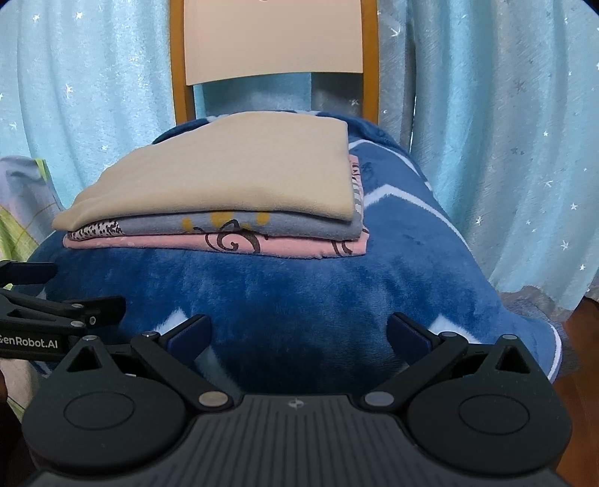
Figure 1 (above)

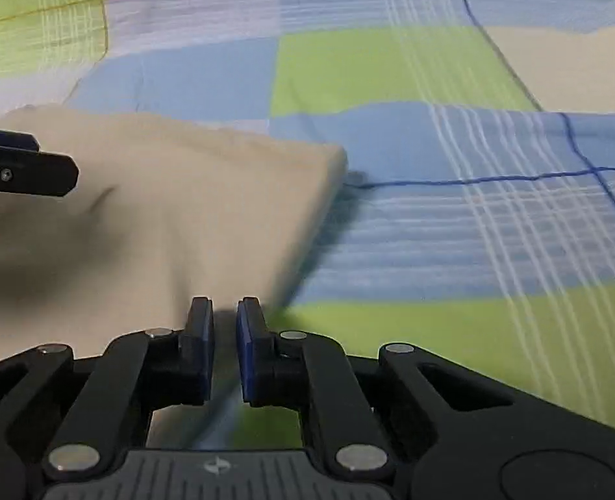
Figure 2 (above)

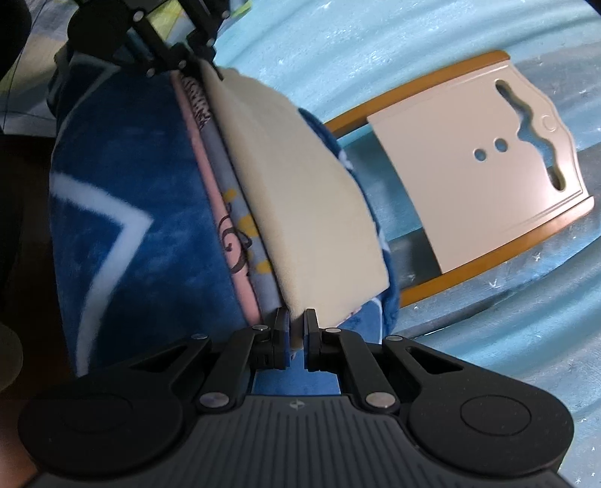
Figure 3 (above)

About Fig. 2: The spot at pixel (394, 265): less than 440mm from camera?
yes
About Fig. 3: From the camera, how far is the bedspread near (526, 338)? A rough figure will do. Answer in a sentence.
In camera coordinates, the bedspread near (526, 338) has a depth of 365mm.
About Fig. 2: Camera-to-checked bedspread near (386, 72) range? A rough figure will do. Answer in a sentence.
In camera coordinates, the checked bedspread near (386, 72) has a depth of 342mm.
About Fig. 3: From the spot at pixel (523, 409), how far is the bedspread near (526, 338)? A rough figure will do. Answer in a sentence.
A straight line from the spot at pixel (523, 409) to the bedspread near (526, 338) would be 476mm long.
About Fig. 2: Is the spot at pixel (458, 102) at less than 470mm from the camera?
yes
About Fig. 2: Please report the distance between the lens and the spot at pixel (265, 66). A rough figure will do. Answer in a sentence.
The distance from the camera to the spot at pixel (265, 66) is 371mm.
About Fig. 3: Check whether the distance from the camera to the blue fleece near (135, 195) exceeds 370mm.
no
